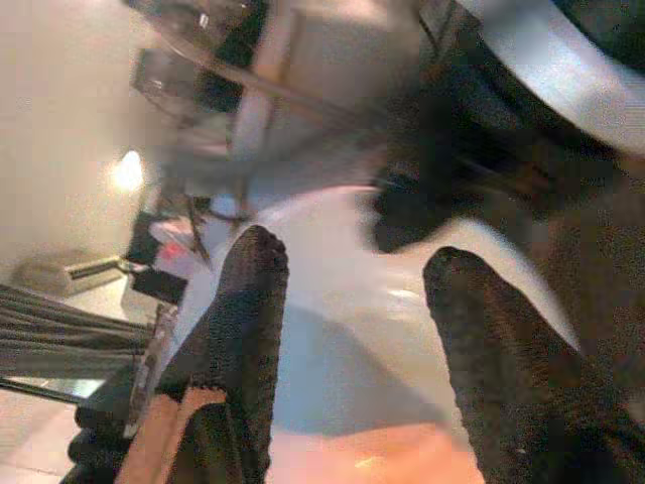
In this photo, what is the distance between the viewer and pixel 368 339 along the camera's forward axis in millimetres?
225

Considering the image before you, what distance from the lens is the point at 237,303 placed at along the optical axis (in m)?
0.072

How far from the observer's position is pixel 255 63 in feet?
1.883

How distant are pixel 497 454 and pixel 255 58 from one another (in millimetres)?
605

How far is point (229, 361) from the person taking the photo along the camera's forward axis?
0.062 meters

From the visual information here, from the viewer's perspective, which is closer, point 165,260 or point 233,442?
point 233,442

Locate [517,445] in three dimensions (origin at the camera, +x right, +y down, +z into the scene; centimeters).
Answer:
(3.0, 3.1, 6.2)

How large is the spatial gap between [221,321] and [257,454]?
0.021 m

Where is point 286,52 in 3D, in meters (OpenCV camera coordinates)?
(-0.054, -0.286, 0.594)

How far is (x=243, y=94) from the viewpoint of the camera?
0.585 meters

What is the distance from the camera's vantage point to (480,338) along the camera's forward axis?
0.249 feet

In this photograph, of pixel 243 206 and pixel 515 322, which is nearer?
pixel 515 322

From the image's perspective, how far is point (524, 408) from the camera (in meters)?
0.062

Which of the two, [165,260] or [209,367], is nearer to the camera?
[209,367]

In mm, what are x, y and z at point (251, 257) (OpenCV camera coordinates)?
(-16, 2, 89)

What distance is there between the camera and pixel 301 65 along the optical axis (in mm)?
604

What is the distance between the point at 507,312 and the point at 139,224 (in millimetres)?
633

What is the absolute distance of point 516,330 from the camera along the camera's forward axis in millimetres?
69

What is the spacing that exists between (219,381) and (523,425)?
0.047 metres

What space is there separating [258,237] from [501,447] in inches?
2.55
